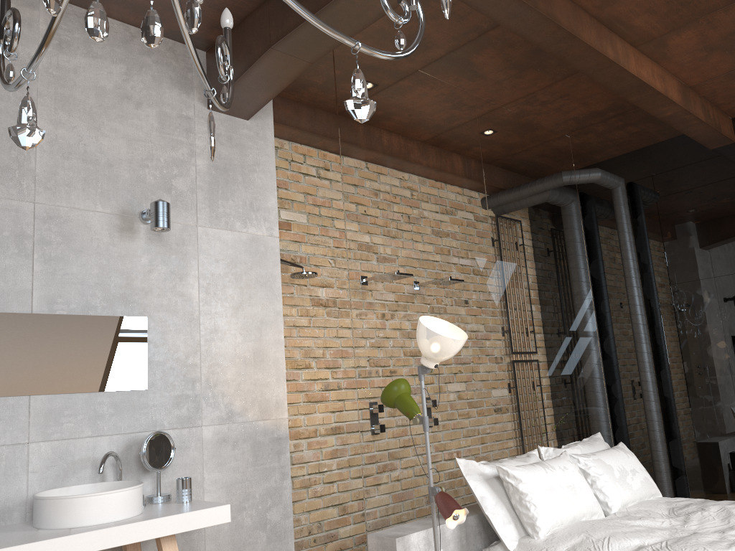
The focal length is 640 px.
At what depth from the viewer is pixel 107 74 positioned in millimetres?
3460

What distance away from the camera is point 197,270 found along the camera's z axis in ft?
11.9

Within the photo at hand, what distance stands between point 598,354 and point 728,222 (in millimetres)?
1665

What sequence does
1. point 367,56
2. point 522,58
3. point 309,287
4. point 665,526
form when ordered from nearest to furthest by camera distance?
point 665,526
point 367,56
point 522,58
point 309,287

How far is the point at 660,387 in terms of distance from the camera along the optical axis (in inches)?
232

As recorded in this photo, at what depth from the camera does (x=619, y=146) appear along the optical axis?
20.0 ft

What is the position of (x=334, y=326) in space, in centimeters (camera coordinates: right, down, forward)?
(-25, 38, 480)

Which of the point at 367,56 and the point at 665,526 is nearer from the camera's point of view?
the point at 665,526

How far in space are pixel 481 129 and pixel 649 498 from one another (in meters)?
2.81

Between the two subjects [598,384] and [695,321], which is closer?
[598,384]

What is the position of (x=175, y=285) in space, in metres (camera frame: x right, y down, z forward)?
(-1.06, 0.05, 3.51)

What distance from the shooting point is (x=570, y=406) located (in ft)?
16.1

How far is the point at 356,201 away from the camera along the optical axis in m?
3.70

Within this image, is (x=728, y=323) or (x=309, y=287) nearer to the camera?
(x=309, y=287)

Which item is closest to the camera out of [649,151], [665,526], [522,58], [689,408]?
[665,526]

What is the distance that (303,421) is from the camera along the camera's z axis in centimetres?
445

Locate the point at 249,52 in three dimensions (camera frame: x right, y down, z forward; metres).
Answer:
(-0.66, -1.25, 3.57)

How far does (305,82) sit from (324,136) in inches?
19.7

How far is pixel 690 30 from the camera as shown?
412 centimetres

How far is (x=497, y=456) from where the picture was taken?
4169mm

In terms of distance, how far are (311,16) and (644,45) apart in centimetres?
370

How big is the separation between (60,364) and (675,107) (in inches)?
176

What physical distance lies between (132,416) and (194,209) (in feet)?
3.94
